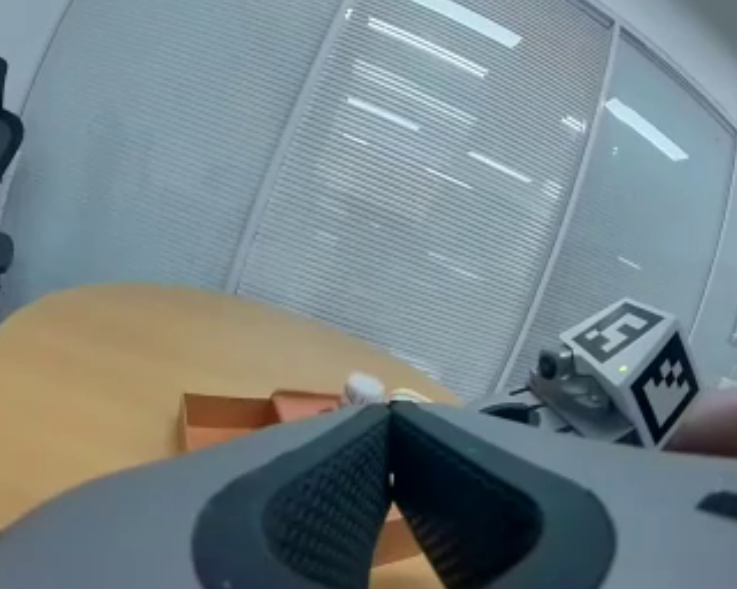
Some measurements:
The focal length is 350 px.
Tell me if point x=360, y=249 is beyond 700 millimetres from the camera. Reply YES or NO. YES
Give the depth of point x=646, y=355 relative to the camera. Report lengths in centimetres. 17.3 centimetres
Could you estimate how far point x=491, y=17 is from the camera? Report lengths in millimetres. 1016 millimetres
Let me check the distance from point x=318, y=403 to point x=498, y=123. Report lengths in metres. 1.141 metres
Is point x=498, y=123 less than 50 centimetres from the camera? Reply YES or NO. NO
